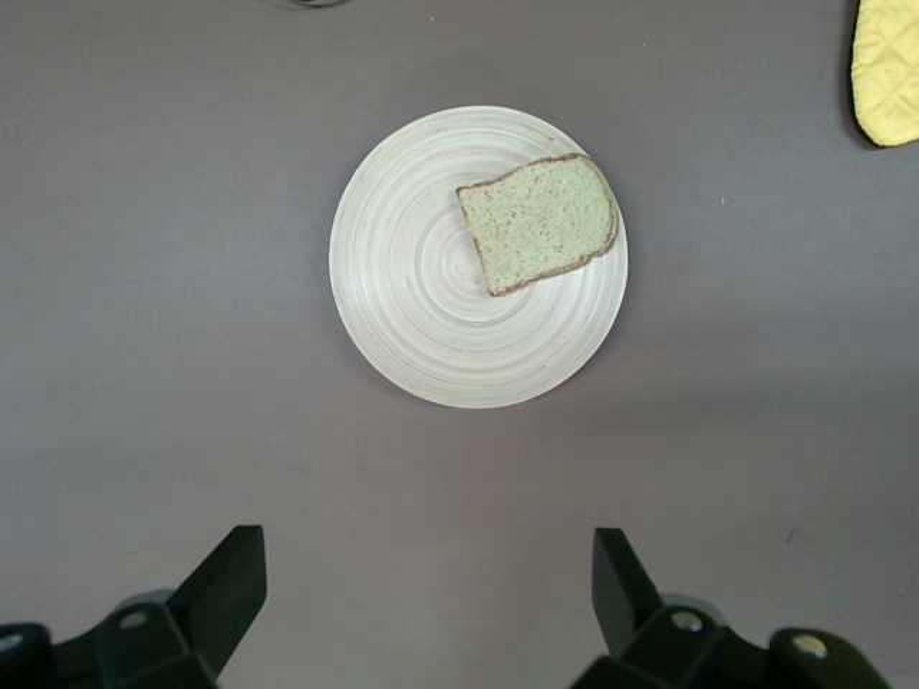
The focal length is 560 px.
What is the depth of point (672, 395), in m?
0.61
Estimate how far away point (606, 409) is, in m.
0.62
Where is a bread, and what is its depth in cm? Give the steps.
Pixel: (540, 218)
Endpoints: (475, 243), (612, 195)
Size in pixels = √((612 − 475)² + (243 − 195)²) = 145 px
Physical size ≈ 14.2 cm
Depth = focal length × physical size ÷ size in pixels = 560 × 14.2 ÷ 145 = 54.8 cm
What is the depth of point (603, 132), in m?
0.58
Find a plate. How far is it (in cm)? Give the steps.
Pixel: (454, 345)
Endpoints: (397, 131), (555, 386)
Size in pixels = √((555 − 397)² + (386 − 131)²) = 300 px
Physical size ≈ 30.6 cm
Depth = focal length × physical size ÷ size in pixels = 560 × 30.6 ÷ 300 = 57.1 cm
